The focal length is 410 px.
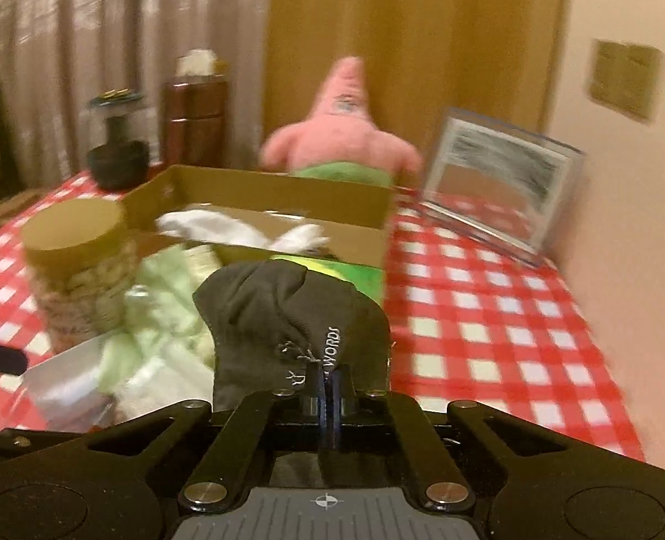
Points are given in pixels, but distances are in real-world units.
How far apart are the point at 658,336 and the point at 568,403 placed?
0.112 metres

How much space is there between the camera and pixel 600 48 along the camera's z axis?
16.38 inches

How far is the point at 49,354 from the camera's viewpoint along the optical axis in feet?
1.062

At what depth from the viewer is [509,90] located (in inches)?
23.97

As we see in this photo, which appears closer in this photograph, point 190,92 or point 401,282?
point 401,282

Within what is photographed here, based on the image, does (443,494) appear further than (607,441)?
No

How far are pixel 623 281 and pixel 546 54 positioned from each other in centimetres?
42.5

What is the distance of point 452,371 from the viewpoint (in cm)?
35.7

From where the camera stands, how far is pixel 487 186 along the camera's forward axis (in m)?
0.551

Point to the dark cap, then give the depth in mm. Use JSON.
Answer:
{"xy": [294, 319], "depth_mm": 156}

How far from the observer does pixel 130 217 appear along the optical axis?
0.486m

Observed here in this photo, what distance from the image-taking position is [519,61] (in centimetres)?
57.8

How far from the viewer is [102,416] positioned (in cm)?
26.3

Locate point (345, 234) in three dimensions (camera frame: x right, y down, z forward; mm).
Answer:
(18, -48, 557)

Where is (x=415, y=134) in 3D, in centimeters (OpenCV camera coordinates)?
(14.4, -23.5, 67.7)

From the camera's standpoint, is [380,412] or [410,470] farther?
[380,412]

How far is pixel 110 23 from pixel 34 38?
0.516 metres

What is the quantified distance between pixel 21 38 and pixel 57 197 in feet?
5.422
